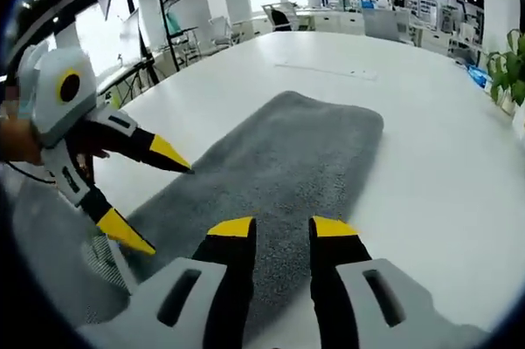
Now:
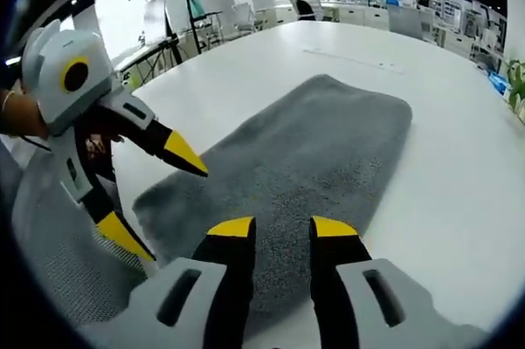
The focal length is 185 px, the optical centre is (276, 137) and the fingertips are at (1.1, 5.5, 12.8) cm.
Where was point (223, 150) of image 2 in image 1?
[192, 175]
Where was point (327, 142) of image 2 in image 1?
[296, 159]
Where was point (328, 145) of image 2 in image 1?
[298, 162]
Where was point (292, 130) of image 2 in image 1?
[258, 151]
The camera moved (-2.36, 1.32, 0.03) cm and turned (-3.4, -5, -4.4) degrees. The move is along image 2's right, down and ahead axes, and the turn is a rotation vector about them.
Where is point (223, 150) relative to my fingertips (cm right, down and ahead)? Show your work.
Same point in image 1: (192, 175)
Lens distortion: too large to triangulate
Depth: about 21.6 cm
Right of the camera: about -6.5 cm
Down from the camera: about 1.6 cm
From the fingertips = (right, down, depth) - fingertips = (-6.5, 1.6, 21.6) - (1.1, 5.5, 12.8) = (-7.6, -3.9, 8.8) cm
Between the fingers? no
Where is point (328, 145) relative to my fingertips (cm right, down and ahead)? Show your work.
Same point in image 1: (298, 162)
Lens distortion: too large to triangulate
Depth: about 20.1 cm
Right of the camera: about 5.8 cm
Down from the camera: about 0.9 cm
From the fingertips = (right, down, depth) - fingertips = (5.8, 0.9, 20.1) - (1.1, 5.5, 12.8) = (4.7, -4.6, 7.3) cm
Between the fingers? no
